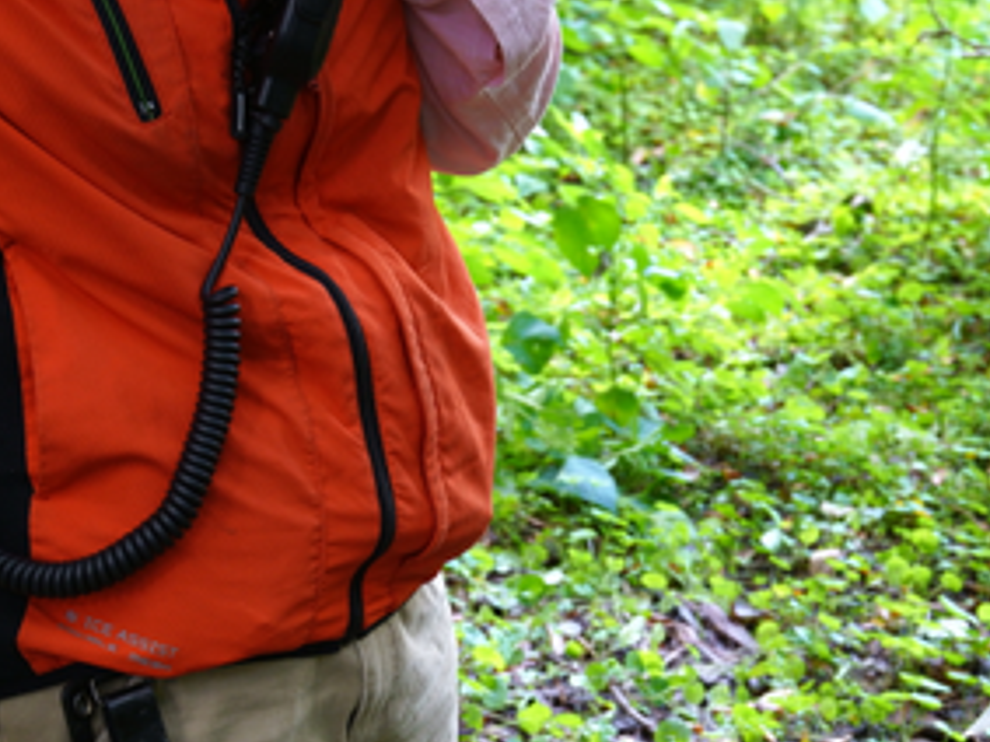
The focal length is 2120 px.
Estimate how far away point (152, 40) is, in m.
1.132
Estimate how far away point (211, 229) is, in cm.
117.9
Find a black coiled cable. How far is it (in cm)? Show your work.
Pixel: (187, 463)
Endpoints: (43, 596), (274, 124)
Size in the image = √((274 - 43)² + (596 - 124)²) = 525 px
True size ≈ 28.7 cm
Distance = focal length · true size / size in the image = 2120 · 28.7 / 525 = 115.9 cm
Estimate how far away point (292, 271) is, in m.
1.184
